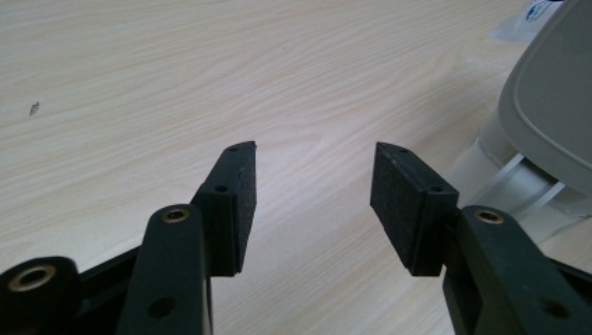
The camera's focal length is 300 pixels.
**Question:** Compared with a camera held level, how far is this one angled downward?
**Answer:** 53 deg.

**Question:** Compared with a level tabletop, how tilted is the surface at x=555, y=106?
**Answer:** 89 deg.

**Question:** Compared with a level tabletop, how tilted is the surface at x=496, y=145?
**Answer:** 80 deg.

